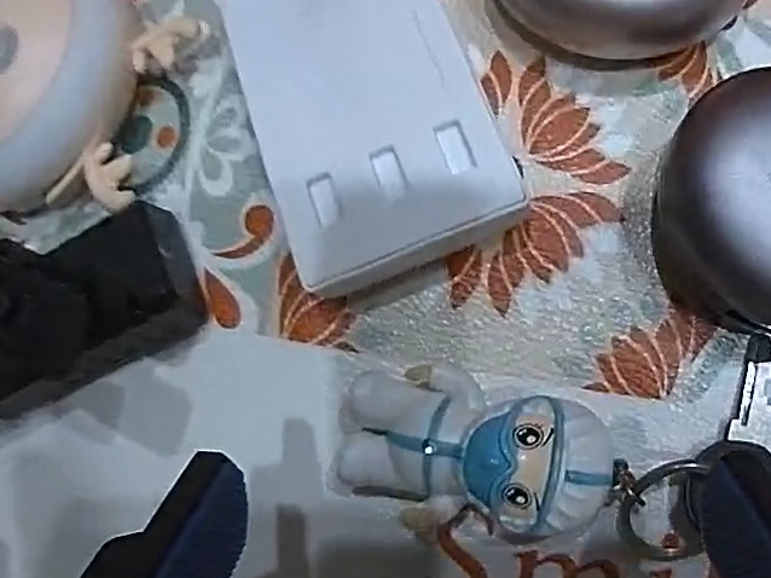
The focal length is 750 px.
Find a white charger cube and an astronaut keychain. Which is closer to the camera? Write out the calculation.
White charger cube: pixel (382, 149), depth ≈ 14.8 cm
Astronaut keychain: pixel (535, 464), depth ≈ 12.6 cm
Depths: 12.6 < 14.8
Answer: astronaut keychain
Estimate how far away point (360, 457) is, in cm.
14.4
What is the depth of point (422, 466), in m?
0.135
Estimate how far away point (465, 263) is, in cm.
15.9
